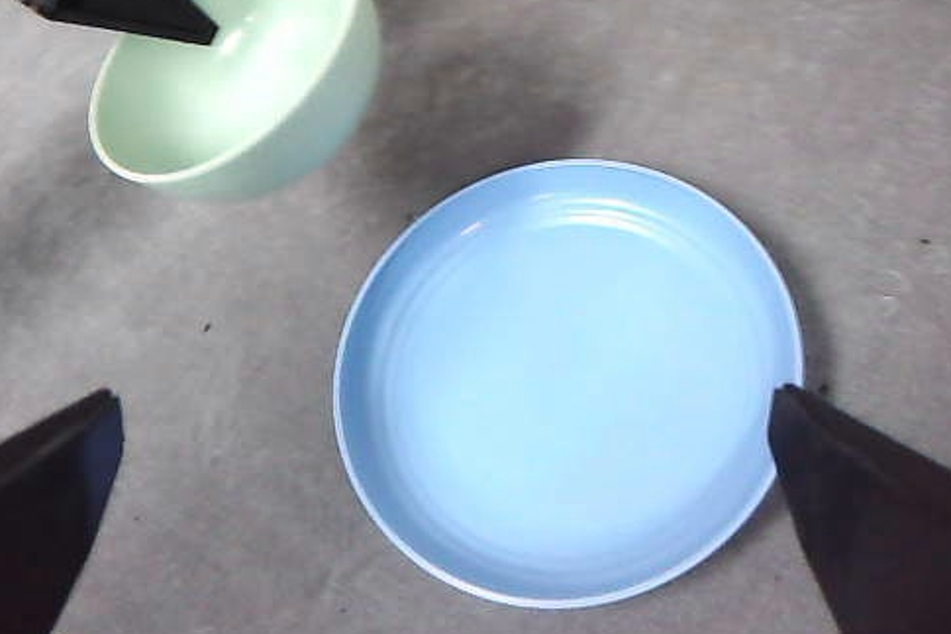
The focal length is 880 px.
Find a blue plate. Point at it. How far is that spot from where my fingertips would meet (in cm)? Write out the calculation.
Where the fingertips would meet: pixel (452, 415), depth ~ 12.3 cm
Blue plate: pixel (567, 352), depth ~ 39.8 cm
Forward = object depth - fingertip depth = 39.8 - 12.3 = 27.5 cm
Right of the fingertips ~ 5.4 cm
Down from the fingertips ~ 3.7 cm
Distance = sqrt(forward**2 + right**2 + down**2) = sqrt(27.5**2 + 5.4**2 + 3.7**2) = 28.3 cm
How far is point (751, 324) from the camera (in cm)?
37.5
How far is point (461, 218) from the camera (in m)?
0.443
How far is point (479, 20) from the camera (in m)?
0.534
